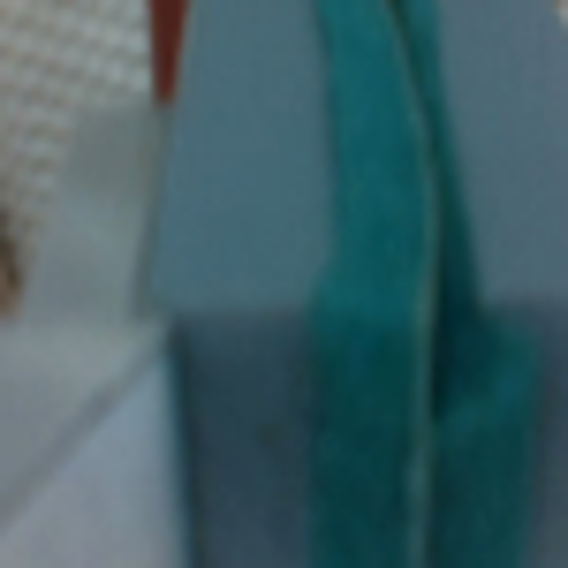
| real distance the surface at (3, 162) to the surface at (87, 11) | 1.4 centimetres |
| the surface at (87, 11) depth estimate | 8.1 centimetres |
| the surface at (49, 94) distance from lens | 8.4 centimetres |
| distance from the surface at (49, 94) to the surface at (162, 3) | 1.6 centimetres |
| depth reading for the surface at (56, 71) | 8.3 centimetres |
| the surface at (162, 3) depth estimate | 7.3 centimetres |
